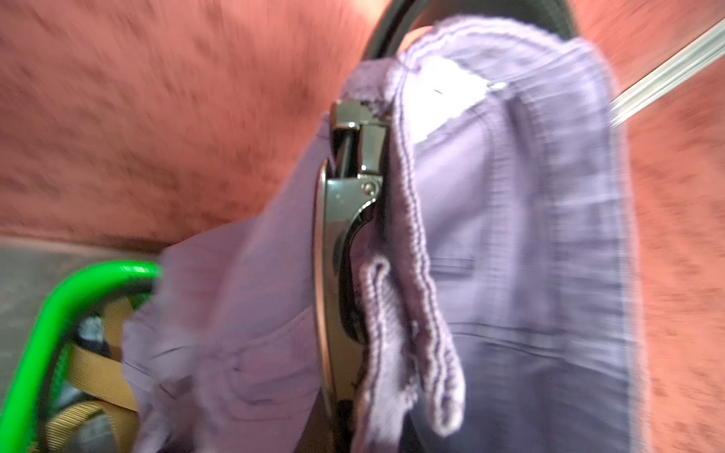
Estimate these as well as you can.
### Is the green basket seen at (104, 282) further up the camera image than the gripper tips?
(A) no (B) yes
(B) yes

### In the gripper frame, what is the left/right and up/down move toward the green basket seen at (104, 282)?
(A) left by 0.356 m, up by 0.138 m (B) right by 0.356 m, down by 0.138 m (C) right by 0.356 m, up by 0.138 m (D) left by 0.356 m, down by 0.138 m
(D) left by 0.356 m, down by 0.138 m

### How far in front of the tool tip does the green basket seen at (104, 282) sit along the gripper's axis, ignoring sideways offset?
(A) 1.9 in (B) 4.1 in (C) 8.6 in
(C) 8.6 in

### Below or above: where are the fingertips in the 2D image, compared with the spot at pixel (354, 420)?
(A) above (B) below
(A) above

